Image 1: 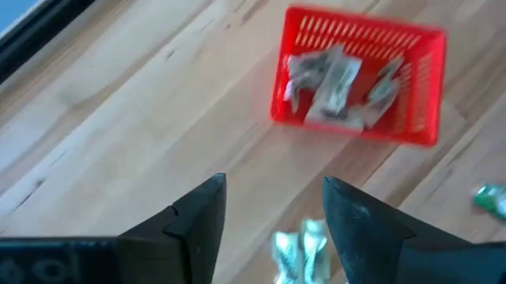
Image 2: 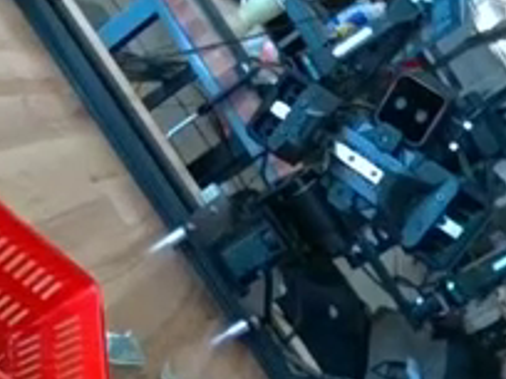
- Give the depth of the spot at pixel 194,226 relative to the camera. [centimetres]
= 76.7
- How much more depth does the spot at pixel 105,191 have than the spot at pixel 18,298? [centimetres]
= 27.1
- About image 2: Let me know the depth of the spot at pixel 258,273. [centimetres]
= 78.7
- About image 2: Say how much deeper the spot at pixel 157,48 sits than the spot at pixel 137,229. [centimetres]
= 136.1
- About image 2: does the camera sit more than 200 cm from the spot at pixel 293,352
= No
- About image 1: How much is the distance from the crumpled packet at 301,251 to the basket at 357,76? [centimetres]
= 20.0
